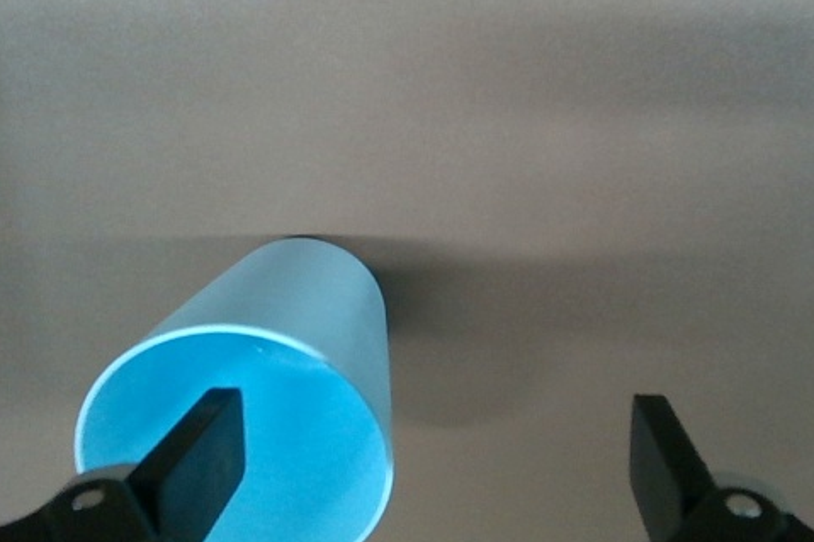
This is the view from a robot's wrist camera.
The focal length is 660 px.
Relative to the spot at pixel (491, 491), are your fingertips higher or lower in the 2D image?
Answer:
Higher.
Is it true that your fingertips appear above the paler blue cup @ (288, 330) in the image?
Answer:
No.
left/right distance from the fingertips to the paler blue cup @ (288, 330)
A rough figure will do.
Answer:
Left 3 cm.
